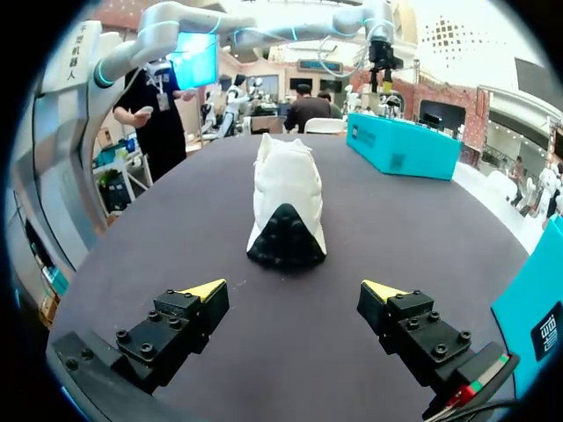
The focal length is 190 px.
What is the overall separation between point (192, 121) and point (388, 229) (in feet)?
14.942

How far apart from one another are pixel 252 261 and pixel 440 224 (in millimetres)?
320

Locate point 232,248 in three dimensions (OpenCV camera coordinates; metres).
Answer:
(-0.078, 0.041, 0.222)

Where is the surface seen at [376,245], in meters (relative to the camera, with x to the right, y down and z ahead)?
(0.108, 0.039, 0.226)

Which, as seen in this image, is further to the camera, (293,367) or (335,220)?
(335,220)

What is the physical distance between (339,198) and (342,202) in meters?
0.017

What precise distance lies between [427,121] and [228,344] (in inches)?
271.42

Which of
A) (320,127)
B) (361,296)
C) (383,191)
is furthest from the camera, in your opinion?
(320,127)

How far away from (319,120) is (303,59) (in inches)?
221.23

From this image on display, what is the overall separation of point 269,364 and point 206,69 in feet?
5.751

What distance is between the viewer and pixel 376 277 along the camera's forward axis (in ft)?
0.604

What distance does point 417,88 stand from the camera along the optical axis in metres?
3.989

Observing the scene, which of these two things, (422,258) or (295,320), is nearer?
(295,320)

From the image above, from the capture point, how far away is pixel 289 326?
0.464ft

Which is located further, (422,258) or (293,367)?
(422,258)

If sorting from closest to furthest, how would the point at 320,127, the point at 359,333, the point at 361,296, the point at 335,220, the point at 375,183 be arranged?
the point at 361,296 → the point at 359,333 → the point at 335,220 → the point at 375,183 → the point at 320,127

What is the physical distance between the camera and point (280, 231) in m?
0.162

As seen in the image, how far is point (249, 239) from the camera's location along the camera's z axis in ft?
0.725

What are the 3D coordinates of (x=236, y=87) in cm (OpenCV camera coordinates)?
(-98.0, -215.9, 245.0)

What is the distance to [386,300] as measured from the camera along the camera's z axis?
0.244ft

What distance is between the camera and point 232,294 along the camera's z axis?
0.547ft

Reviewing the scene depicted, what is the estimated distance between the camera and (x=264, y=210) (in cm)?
16.5

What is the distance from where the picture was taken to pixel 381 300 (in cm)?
7.7
